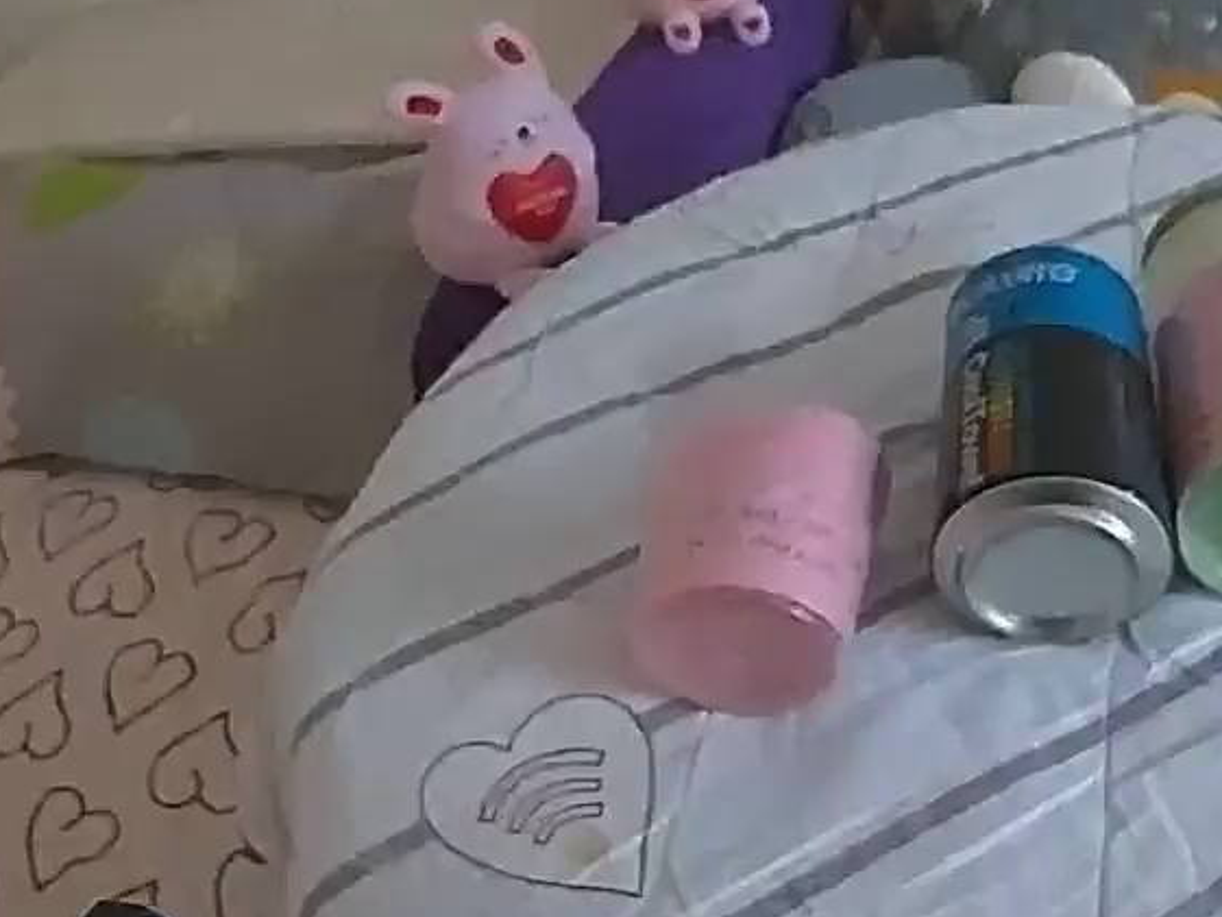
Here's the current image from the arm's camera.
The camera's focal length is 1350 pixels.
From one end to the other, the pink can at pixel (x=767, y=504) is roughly 0.08 m.
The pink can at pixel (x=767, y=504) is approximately 0.06 m in width.
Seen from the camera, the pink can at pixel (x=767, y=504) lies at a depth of 0.34 m.
